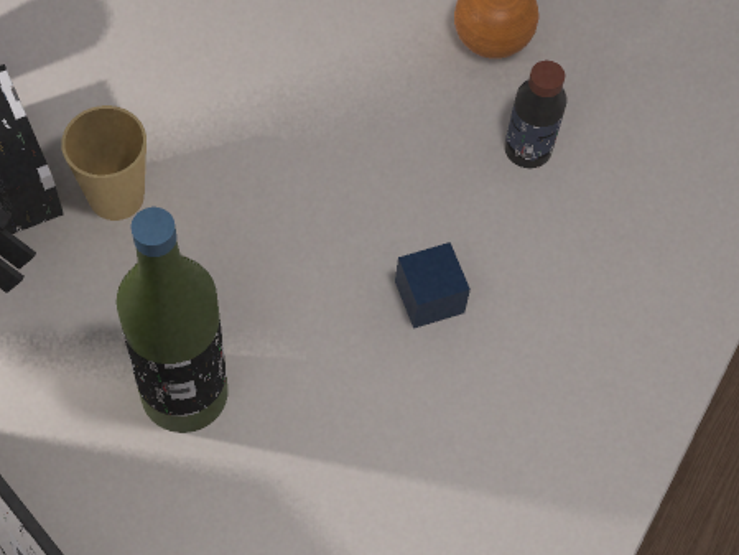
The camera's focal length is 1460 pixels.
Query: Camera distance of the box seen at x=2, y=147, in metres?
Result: 1.27 meters
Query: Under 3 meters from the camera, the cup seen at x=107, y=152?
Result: Yes
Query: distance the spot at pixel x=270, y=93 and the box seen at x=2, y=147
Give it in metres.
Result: 0.27 meters
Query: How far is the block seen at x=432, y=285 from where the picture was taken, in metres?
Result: 1.26 meters
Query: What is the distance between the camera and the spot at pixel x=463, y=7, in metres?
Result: 1.38 meters
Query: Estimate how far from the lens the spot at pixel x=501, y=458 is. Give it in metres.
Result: 1.24 meters
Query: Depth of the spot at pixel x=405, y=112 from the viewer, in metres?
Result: 1.39 meters
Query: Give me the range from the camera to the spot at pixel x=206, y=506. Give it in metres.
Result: 1.21 meters
